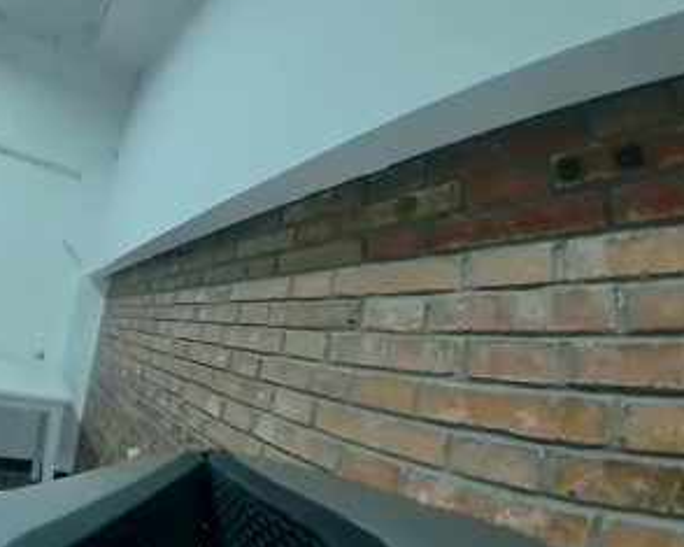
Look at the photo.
Which of pixel <80, 119> or pixel <268, 271> is the shorter distance from the camera?

Closer: pixel <268, 271>

Is pixel <36, 233> less than 0.77 metres away from where the picture was taken? True or false?

False.

I'm wondering how far pixel <80, 119> is from pixel <240, 424>.

Roughly 2.49 metres.

